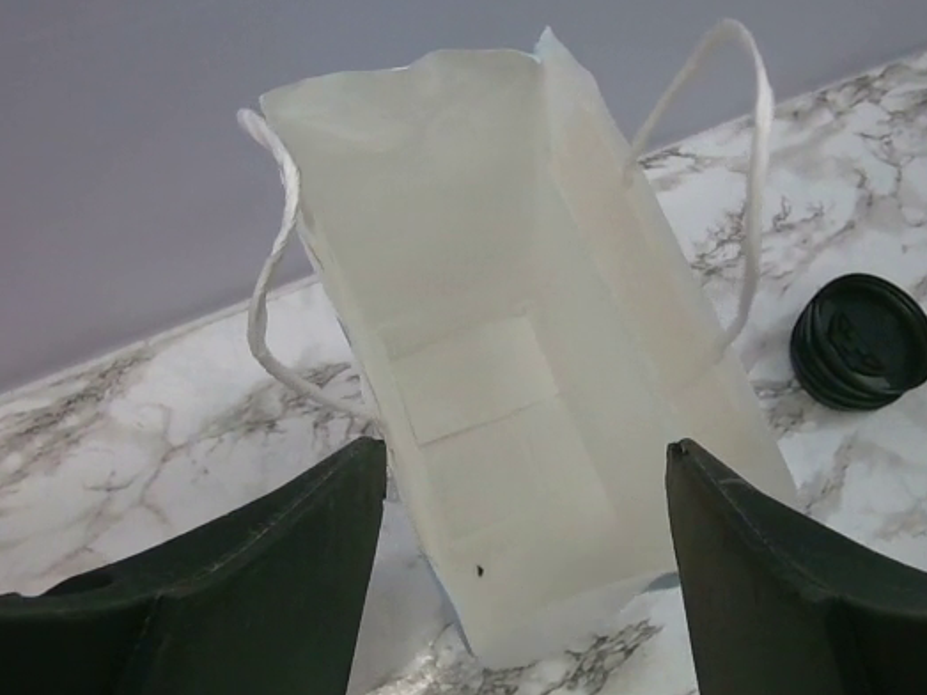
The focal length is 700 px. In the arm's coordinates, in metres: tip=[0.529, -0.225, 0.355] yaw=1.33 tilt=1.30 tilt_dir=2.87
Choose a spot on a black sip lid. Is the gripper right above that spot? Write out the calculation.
Black sip lid: at (862, 341)
Spot straight below the gripper: (497, 599)
Error right in the image: about 0.250 m
Error up in the image: about 0.168 m
Image right, in the arm's axes = (cos(yaw), sin(yaw)) = (cos(1.33), sin(1.33)) = (0.238, 0.971)
Image up, in the arm's axes = (-sin(yaw), cos(yaw)) = (-0.971, 0.238)
Move = error right * image right + error up * image up = 0.250 * (0.238, 0.971) + 0.168 * (-0.971, 0.238) = (-0.104, 0.283) m
New position = tip + move = (0.529, -0.225) + (-0.104, 0.283) = (0.425, 0.058) m
Length of the move = sqrt((-0.104)^2 + 0.283^2) = 0.302 m
Lined up (within 0.02 m)? 0.302 >= 0.02, so no
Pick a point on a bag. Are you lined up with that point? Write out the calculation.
Bag: at (539, 344)
Spot straight below the gripper: (497, 599)
Error right in the image: about 0.026 m
Error up in the image: about 0.179 m
Image right, in the arm's axes = (cos(yaw), sin(yaw)) = (cos(1.33), sin(1.33)) = (0.238, 0.971)
Image up, in the arm's axes = (-sin(yaw), cos(yaw)) = (-0.971, 0.238)
Move = error right * image right + error up * image up = 0.026 * (0.238, 0.971) + 0.179 * (-0.971, 0.238) = (-0.168, 0.068) m
New position = tip + move = (0.529, -0.225) + (-0.168, 0.068) = (0.361, -0.157) m
Length of the move = sqrt((-0.168)^2 + 0.068^2) = 0.181 m
Lined up (within 0.02 m)? 0.181 >= 0.02, so no
